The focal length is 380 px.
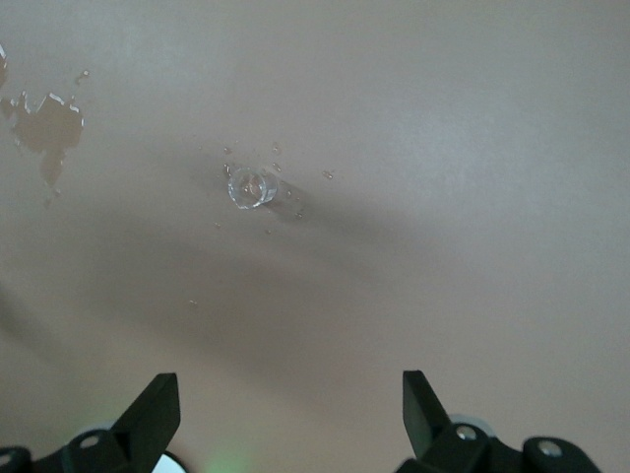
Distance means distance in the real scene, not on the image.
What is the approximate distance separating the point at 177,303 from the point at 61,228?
230mm

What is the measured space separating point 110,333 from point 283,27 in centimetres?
54.4

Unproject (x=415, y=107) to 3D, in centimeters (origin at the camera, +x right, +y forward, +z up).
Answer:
(12.5, 48.1, 16.5)

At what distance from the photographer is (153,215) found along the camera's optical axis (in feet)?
1.894

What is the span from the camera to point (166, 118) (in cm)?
54.7

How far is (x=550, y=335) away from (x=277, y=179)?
419mm

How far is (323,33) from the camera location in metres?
0.487

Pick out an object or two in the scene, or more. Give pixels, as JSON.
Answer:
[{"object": "glass", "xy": [250, 185]}]

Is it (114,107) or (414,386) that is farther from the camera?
(114,107)

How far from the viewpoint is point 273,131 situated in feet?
1.709

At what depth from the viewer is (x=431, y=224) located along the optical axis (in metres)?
0.501

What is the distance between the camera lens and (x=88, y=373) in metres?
0.652

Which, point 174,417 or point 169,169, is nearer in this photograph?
point 174,417

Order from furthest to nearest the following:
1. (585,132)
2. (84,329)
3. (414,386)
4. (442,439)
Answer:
(84,329), (585,132), (414,386), (442,439)

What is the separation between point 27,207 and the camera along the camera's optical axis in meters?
0.618

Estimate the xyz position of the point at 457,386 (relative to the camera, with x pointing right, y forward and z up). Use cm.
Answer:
(19.6, 53.1, -20.8)

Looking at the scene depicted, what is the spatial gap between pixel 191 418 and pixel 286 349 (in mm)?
216

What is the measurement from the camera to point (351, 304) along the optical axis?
541 millimetres
